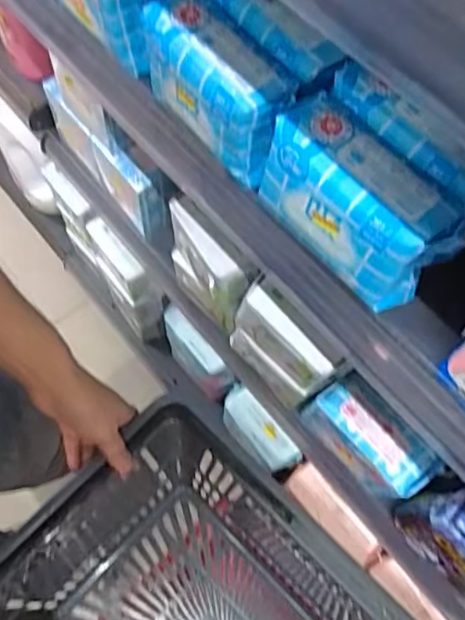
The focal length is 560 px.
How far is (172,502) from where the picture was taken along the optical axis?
27.69 inches

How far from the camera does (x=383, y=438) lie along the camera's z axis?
597mm

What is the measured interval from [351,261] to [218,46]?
17.5 centimetres

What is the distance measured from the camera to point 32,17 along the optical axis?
1.758 feet

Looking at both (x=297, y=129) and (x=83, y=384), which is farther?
(x=83, y=384)

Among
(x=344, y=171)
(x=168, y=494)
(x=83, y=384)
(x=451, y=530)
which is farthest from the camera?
(x=168, y=494)

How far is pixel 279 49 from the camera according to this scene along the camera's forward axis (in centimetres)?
39.6

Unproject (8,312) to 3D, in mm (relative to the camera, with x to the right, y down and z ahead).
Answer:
(-162, 2, 394)

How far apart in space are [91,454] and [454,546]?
368 mm

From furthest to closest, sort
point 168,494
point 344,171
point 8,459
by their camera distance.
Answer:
point 168,494, point 8,459, point 344,171

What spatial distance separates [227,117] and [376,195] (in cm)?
11.6

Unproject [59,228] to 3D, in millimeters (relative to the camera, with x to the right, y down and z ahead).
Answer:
(-380, -177, 1202)

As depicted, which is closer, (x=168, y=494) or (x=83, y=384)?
(x=83, y=384)

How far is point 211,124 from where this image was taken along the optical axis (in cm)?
41.0

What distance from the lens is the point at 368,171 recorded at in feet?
1.164

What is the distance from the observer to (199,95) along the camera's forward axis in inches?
15.63

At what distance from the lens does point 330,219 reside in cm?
37.4

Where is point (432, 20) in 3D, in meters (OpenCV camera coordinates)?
(0.076, -0.110, 0.219)

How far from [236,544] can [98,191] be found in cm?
53.7

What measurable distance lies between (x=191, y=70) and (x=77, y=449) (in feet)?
1.129

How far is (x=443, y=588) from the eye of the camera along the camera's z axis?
0.664 metres

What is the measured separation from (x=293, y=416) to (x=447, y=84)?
523 mm

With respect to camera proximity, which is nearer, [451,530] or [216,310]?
[451,530]
